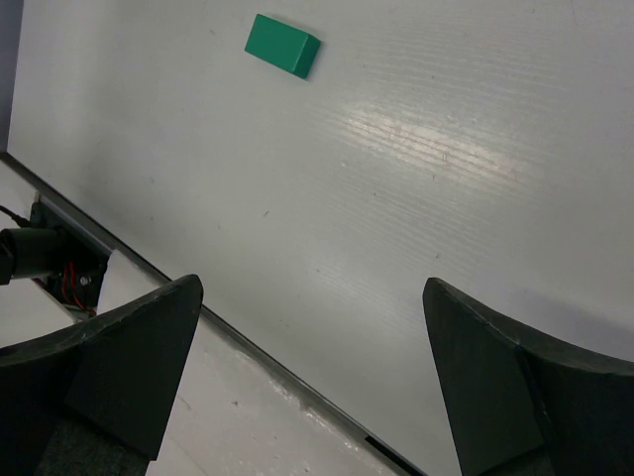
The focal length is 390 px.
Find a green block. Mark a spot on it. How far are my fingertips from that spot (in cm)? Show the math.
Where the fingertips would meet: pixel (310, 285), depth ≈ 14.9 cm
Green block: pixel (278, 44), depth ≈ 29.1 cm
Ahead = object depth - fingertip depth = 29.1 - 14.9 = 14.2 cm
Right of the fingertips ≈ -3.0 cm
Down from the fingertips ≈ -16.3 cm
Straight-line distance = √(ahead² + right² + down²) = √(14.2² + (-3.0)² + (-16.3)²) = 21.8 cm
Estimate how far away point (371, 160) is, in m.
0.27
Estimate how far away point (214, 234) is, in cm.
35.7
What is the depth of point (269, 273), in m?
0.32
